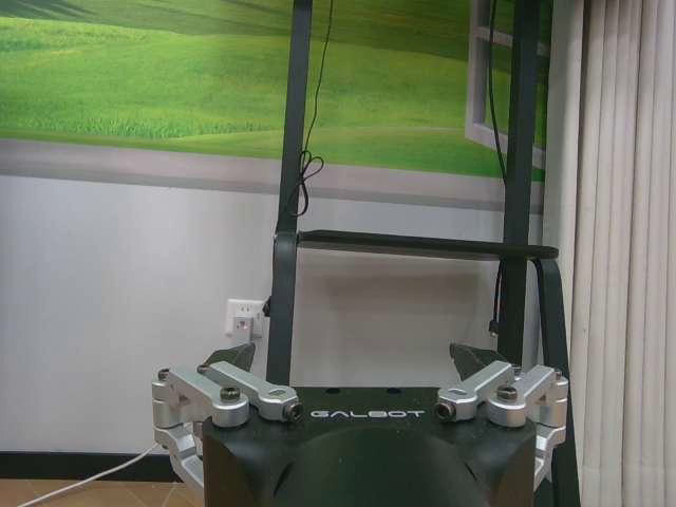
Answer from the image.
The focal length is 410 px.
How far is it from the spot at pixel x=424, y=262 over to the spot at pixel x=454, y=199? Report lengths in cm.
17.7 cm
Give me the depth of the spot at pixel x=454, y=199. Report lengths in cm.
103.1 cm
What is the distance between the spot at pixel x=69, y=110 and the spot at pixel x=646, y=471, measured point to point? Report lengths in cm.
153.8 cm
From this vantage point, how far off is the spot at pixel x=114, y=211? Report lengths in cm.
95.6 cm
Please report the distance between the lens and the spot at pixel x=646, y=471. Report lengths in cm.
91.2 cm
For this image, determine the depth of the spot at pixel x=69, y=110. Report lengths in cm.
94.8 cm
